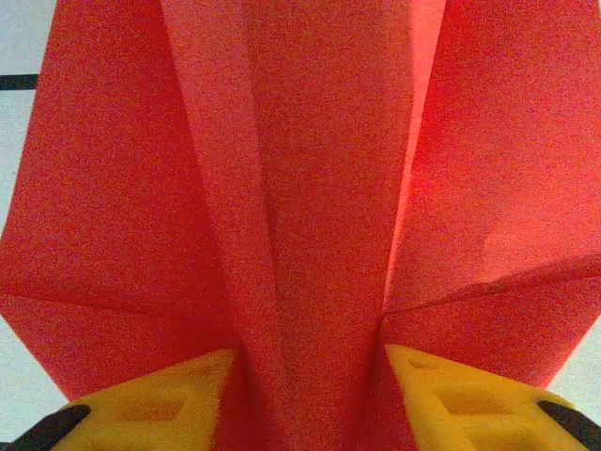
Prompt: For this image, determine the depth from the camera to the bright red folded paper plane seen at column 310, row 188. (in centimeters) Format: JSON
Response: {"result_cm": 6.7}

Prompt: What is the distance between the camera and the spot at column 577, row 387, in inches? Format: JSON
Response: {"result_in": 3.6}

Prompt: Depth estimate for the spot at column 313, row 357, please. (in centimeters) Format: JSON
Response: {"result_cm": 7.5}

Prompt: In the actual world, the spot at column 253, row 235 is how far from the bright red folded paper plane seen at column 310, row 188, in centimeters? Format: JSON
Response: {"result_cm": 1.3}

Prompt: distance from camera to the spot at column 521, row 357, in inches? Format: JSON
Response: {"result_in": 3.4}

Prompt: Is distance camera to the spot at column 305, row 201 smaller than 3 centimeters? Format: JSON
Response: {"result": false}

